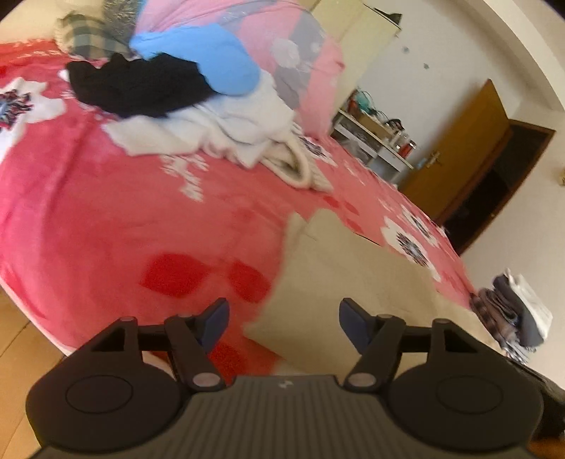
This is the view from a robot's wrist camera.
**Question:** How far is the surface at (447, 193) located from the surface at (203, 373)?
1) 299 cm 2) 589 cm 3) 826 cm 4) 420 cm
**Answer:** 1)

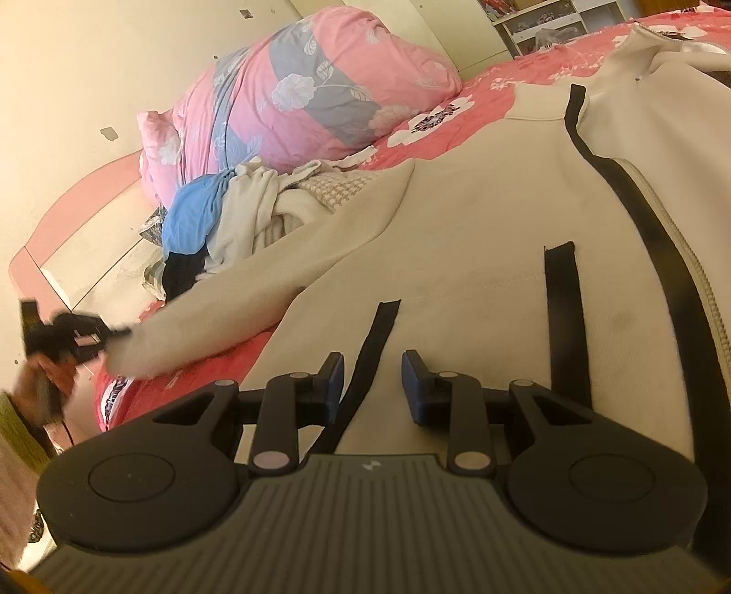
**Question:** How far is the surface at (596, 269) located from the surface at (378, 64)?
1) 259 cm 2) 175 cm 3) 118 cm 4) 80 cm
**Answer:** 4)

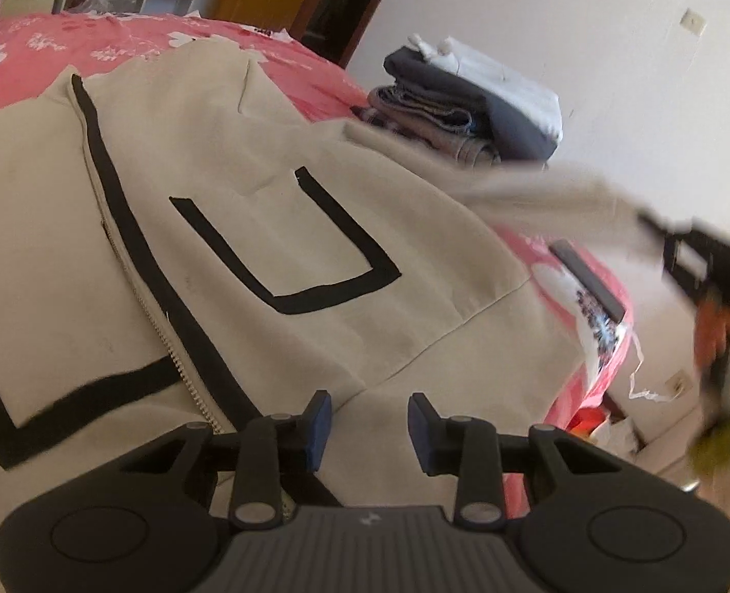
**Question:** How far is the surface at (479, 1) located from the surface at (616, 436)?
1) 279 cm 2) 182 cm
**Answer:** 2)

